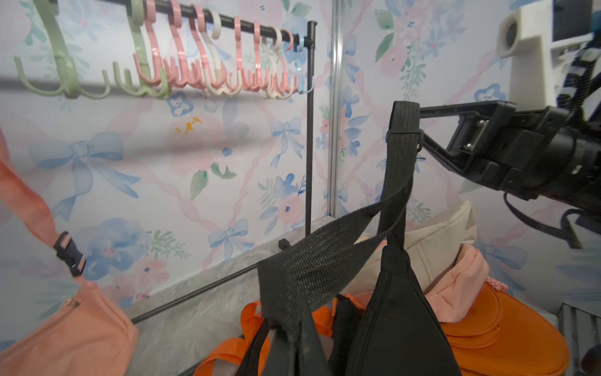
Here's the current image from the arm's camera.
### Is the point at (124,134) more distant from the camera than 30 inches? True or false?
False.

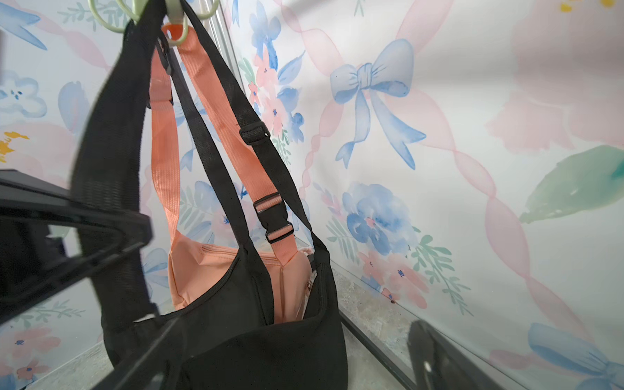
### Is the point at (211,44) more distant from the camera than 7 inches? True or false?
True.

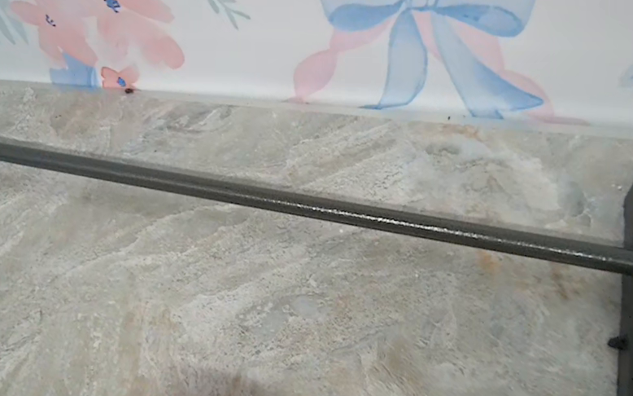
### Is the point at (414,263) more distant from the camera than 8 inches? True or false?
True.

